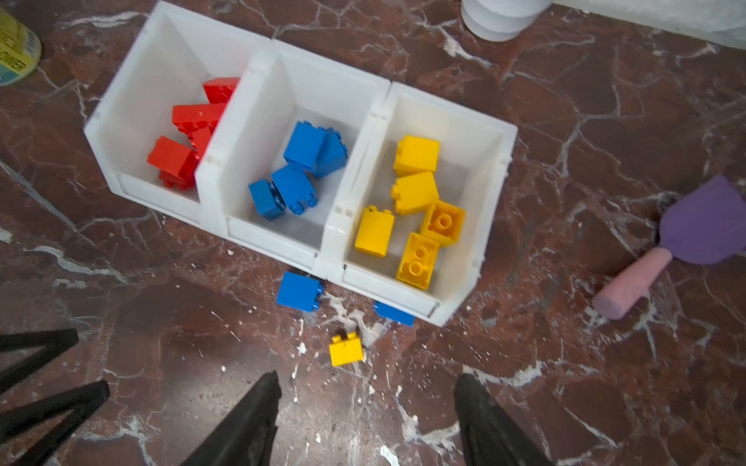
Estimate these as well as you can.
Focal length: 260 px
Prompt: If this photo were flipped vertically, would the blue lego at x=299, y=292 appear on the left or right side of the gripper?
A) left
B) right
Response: A) left

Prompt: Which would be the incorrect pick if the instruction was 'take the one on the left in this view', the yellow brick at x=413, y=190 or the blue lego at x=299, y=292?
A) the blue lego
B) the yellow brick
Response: B) the yellow brick

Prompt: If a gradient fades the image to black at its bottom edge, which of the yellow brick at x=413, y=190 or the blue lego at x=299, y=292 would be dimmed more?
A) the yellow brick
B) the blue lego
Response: B) the blue lego

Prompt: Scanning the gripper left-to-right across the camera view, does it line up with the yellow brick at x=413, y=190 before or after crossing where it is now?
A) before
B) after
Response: B) after

